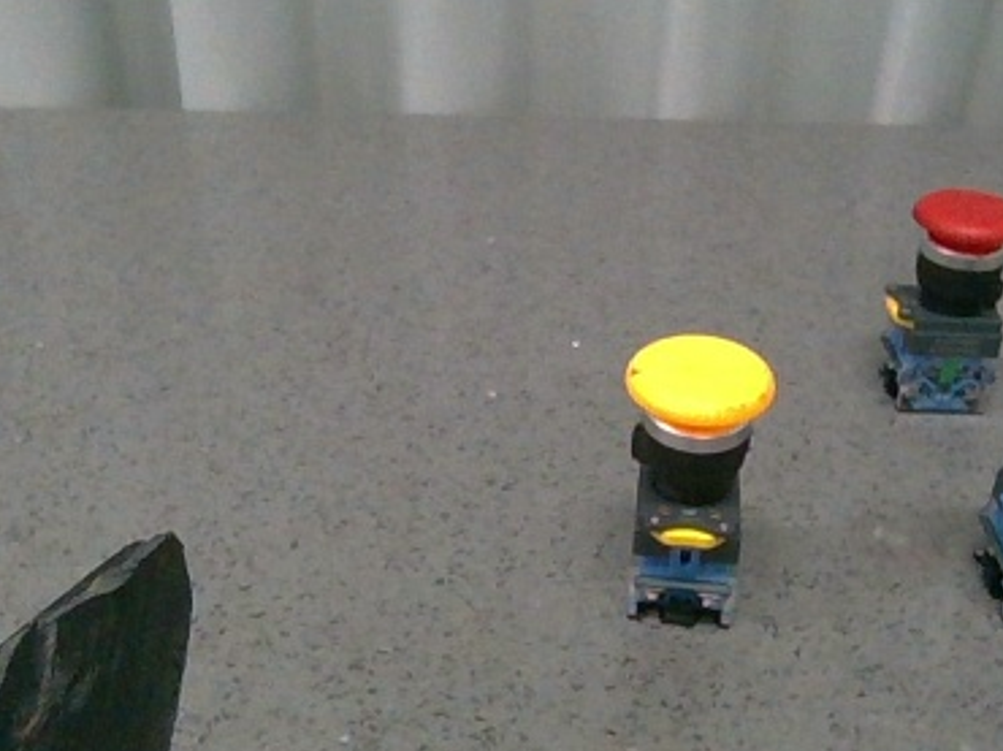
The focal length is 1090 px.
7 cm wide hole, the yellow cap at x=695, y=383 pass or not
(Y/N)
Y
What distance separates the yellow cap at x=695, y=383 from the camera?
28.1 cm
